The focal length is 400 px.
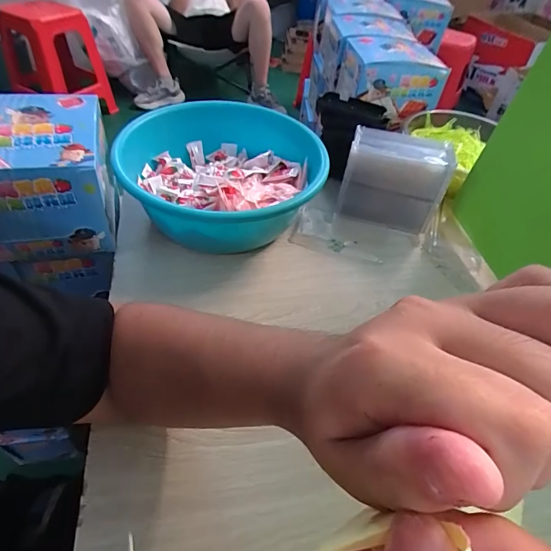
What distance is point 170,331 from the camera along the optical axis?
0.297 m

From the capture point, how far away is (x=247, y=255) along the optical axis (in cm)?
54.8

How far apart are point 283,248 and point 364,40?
484 mm

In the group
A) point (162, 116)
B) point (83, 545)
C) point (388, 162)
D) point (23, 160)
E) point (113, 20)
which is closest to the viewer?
point (83, 545)

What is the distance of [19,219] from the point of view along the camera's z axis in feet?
1.476

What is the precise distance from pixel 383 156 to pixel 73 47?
2.239 m

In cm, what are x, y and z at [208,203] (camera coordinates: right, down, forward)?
(-8.5, -9.2, 50.5)

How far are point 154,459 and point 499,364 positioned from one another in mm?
337

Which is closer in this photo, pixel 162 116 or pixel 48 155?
pixel 48 155

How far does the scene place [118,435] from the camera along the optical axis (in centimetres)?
36.9

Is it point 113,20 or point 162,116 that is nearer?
point 162,116

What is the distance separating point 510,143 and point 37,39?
246.0 cm

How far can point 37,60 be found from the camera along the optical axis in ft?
7.351

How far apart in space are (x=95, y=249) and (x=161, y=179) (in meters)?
0.142

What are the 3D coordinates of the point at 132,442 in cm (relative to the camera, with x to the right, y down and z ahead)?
(-13.3, 15.5, 36.7)

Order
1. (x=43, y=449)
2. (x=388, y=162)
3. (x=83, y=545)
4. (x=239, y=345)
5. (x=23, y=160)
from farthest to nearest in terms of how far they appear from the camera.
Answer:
(x=43, y=449) → (x=388, y=162) → (x=23, y=160) → (x=83, y=545) → (x=239, y=345)

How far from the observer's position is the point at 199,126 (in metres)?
0.619

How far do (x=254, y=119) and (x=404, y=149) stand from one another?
0.233 meters

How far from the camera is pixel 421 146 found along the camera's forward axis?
588 mm

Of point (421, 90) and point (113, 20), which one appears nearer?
point (421, 90)

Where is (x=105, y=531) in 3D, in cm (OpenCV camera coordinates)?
(-13.8, 20.6, 31.9)

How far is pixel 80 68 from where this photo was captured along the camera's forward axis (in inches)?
89.24

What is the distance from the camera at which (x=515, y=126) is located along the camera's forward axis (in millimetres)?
480
